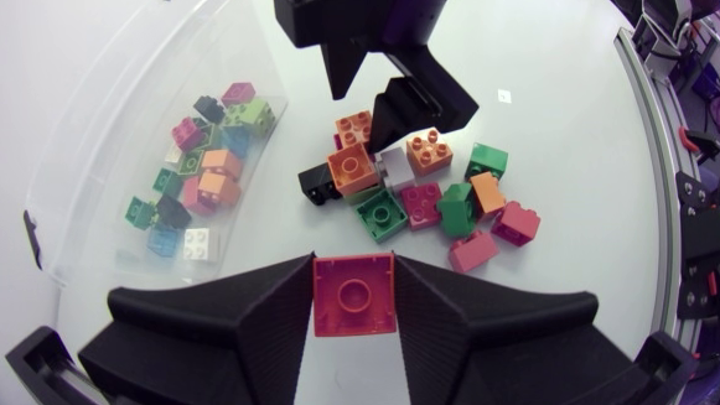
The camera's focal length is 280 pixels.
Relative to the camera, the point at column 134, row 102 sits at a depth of 11.3 centimeters.
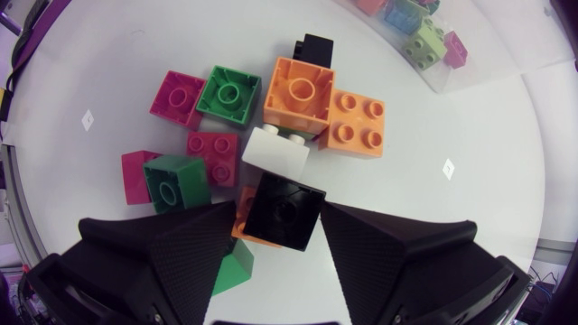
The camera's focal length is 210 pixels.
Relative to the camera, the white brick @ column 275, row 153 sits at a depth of 10.6 centimeters.
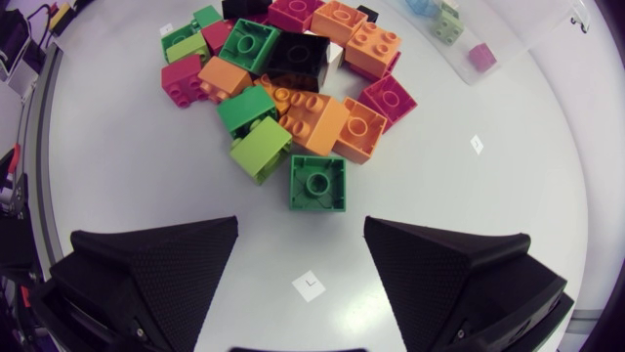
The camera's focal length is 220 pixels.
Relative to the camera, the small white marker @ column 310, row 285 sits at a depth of 12.9 centimeters.
